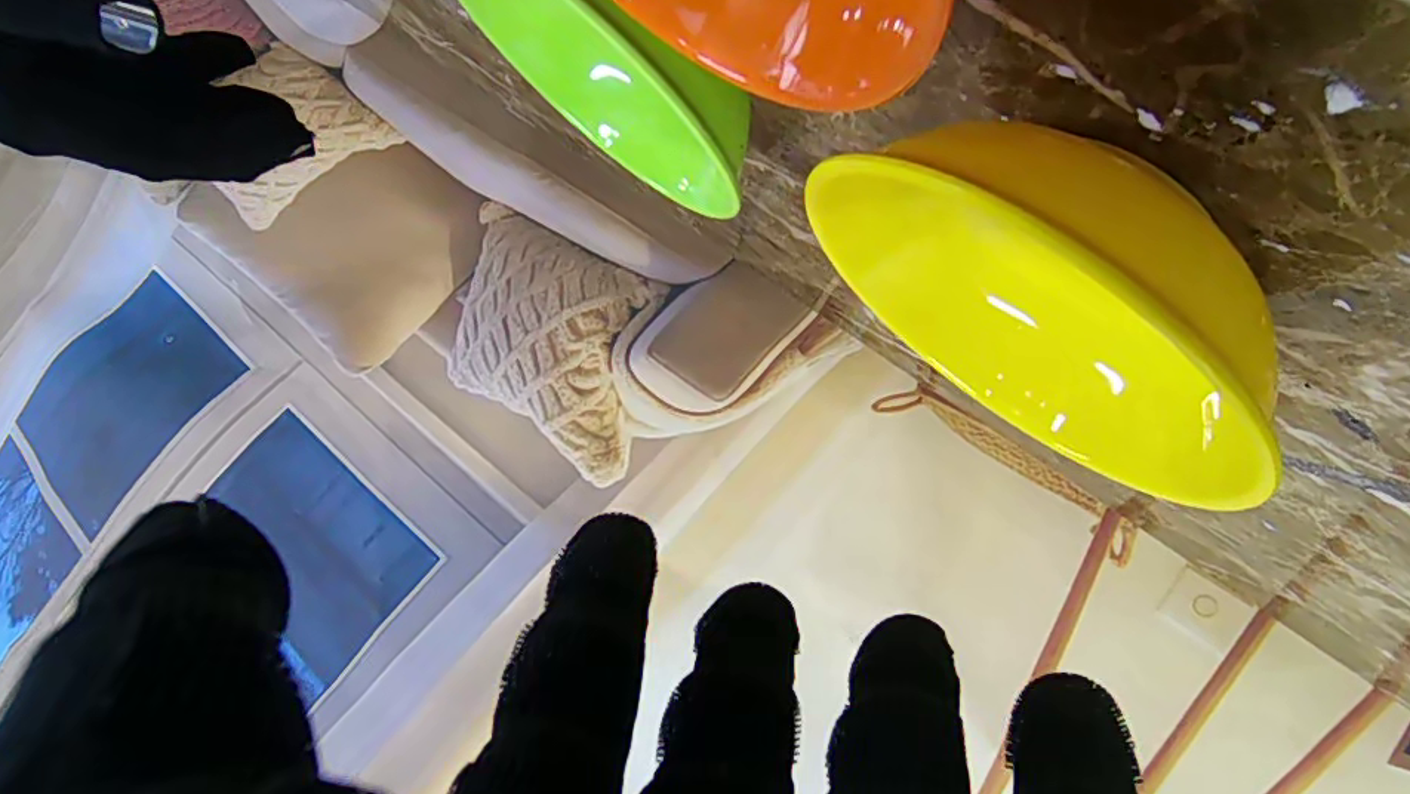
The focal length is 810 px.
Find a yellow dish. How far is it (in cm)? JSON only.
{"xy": [1124, 295], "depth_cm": 15.9}
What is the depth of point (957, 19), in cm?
20.6
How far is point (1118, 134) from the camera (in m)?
0.20
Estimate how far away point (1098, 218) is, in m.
0.17
